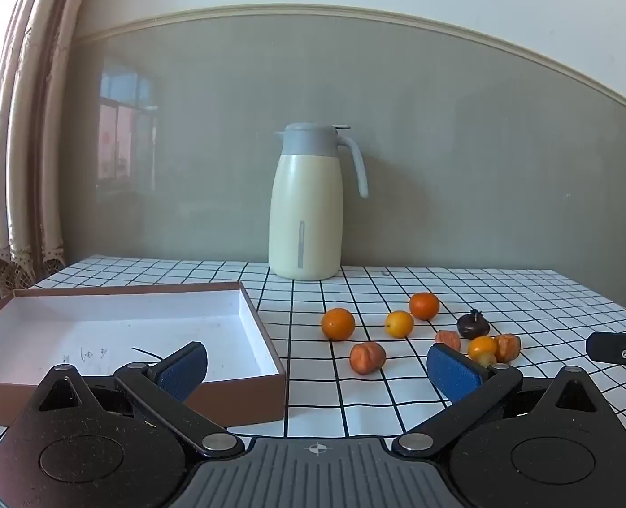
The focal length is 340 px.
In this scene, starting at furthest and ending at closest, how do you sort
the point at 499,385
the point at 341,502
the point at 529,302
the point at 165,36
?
the point at 165,36 → the point at 529,302 → the point at 499,385 → the point at 341,502

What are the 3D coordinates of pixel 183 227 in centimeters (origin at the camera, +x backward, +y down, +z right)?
(-69.5, -5.9, -28.3)

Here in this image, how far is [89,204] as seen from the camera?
67.0cm

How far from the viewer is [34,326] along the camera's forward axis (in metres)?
0.321

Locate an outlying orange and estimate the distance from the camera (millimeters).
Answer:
(337, 324), 381 millimeters

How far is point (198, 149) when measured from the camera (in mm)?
661

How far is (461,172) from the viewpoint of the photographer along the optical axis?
2.256 ft

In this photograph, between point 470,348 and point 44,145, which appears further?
point 44,145

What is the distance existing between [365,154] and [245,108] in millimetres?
270

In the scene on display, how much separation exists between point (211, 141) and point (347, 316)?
0.485 meters

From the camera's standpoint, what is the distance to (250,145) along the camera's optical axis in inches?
26.15

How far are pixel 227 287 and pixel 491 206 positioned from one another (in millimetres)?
621

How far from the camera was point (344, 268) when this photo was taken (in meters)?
0.680

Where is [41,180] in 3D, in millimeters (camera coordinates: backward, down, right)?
(-562, -172, -615)

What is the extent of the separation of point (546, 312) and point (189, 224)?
2.380ft

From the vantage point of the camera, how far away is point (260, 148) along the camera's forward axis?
666 mm

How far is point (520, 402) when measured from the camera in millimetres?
77

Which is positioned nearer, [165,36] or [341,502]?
[341,502]
